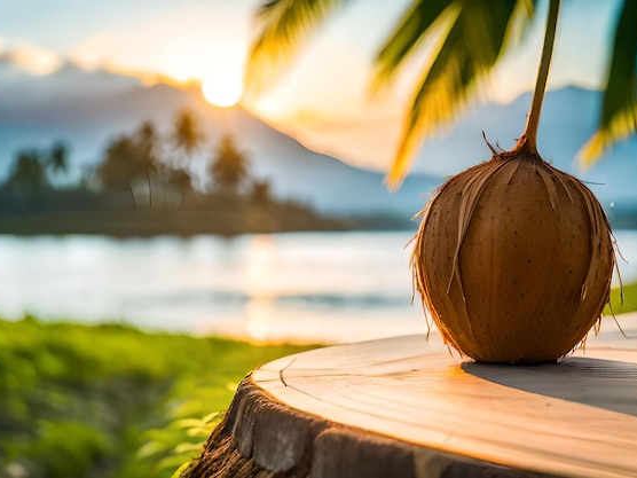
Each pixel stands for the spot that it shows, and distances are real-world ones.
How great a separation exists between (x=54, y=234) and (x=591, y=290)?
839 inches

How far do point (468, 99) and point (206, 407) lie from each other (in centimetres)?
205

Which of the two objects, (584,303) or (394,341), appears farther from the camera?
(394,341)

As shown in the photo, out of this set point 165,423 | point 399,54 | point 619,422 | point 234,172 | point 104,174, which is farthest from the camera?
point 234,172

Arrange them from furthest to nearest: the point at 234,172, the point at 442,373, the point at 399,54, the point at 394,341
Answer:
1. the point at 234,172
2. the point at 399,54
3. the point at 394,341
4. the point at 442,373

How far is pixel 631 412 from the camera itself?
749 millimetres

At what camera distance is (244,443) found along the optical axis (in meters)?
0.82

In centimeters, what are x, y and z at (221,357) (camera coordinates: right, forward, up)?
(-53, 433, -65)

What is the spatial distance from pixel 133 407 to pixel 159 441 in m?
1.33

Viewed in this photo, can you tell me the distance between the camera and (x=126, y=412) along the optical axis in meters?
3.06

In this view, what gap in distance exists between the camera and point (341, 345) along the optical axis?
115 centimetres

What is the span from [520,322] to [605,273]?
0.41 feet

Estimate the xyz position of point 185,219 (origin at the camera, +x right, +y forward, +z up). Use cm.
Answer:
(-341, 2009, 50)

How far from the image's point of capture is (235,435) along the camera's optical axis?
2.85 feet

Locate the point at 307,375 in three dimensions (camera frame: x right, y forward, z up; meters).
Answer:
(-0.01, 0.89, -0.15)

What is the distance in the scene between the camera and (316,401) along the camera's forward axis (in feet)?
2.50

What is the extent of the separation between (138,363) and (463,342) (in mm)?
2827

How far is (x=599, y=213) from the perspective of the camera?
3.17 feet

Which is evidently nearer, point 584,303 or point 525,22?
point 584,303

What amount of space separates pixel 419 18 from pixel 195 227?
678 inches

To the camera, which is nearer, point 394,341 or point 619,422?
point 619,422

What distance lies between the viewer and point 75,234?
20254 millimetres

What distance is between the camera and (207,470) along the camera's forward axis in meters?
0.91
